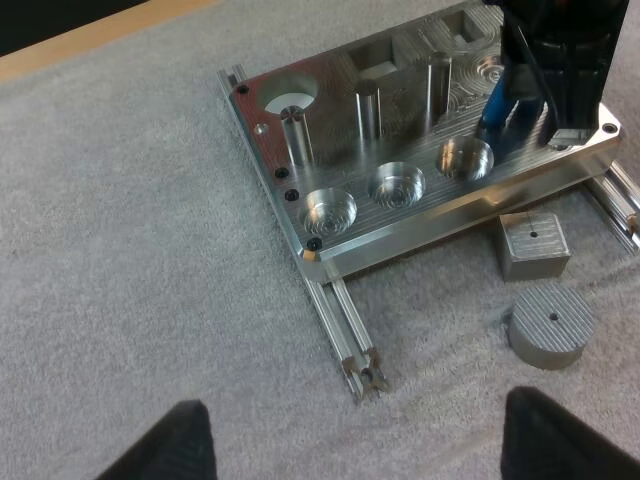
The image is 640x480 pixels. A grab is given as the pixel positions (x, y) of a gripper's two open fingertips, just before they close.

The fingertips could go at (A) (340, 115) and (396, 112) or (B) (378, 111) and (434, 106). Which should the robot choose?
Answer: A

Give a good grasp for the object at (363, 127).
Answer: [[341, 121], [394, 116]]

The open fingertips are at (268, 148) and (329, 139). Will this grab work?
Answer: Yes

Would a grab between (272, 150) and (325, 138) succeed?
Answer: Yes

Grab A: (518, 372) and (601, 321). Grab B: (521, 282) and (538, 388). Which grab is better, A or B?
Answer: A

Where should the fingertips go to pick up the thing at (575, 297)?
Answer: [[490, 339], [605, 330]]

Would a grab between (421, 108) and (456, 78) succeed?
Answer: Yes

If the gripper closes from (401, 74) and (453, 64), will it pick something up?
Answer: No

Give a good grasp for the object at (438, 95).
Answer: [[410, 92], [463, 92]]

